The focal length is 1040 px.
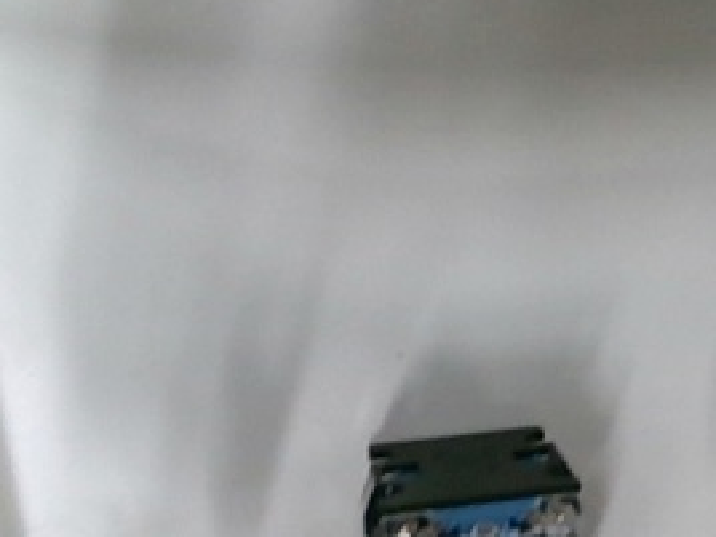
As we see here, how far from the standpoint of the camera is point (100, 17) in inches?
6.23

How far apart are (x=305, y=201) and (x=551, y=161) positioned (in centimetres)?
4.0

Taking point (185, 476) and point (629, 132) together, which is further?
point (185, 476)

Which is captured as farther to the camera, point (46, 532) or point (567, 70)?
point (46, 532)

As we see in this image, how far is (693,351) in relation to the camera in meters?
0.176

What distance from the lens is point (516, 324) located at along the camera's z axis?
177 mm

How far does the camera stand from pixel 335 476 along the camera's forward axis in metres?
0.185

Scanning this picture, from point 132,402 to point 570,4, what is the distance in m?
0.097

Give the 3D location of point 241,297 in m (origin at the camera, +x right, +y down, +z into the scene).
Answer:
(-0.019, 0.005, 0.177)

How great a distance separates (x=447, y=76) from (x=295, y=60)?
23mm

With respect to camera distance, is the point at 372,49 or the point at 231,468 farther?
the point at 231,468

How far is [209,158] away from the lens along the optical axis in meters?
0.169

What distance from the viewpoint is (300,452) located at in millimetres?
184

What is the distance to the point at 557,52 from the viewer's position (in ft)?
0.524

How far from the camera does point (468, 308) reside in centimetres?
17.7

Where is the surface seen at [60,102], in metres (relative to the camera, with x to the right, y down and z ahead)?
(-0.044, -0.024, 0.163)

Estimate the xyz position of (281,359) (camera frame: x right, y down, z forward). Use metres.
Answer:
(-0.012, 0.016, 0.179)

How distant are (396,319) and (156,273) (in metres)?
0.040

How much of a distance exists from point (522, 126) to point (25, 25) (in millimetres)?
75

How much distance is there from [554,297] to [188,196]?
6.3 centimetres

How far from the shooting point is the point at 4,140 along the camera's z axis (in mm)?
163
